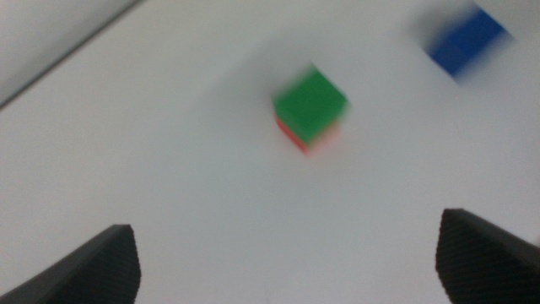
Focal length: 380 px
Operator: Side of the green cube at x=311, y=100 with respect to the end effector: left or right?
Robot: right
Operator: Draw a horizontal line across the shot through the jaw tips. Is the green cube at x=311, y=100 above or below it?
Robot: Above.
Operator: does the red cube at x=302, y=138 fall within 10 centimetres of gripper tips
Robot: No.
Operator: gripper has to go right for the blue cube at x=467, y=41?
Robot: Yes.
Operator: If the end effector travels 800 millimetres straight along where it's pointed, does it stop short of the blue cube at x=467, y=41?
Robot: No.
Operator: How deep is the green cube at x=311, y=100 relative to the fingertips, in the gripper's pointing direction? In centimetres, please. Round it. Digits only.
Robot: 23
